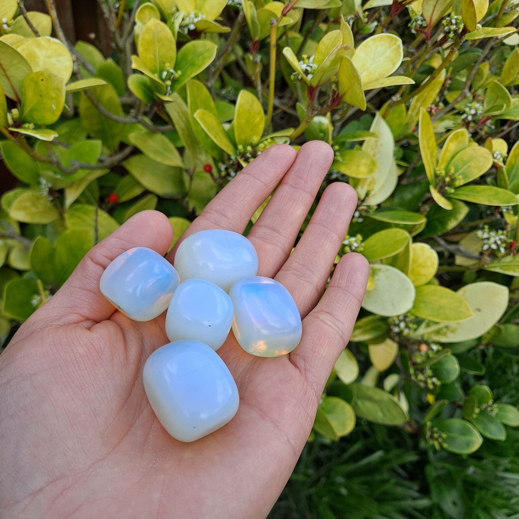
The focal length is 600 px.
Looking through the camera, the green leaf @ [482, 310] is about 0.35 meters away.
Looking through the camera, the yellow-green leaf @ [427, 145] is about 0.32 meters away.
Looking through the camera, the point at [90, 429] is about 0.26 meters away.
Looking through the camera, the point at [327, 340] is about 0.30 meters away.
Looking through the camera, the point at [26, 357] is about 0.27 meters away.
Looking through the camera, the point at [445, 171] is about 0.33 meters away.
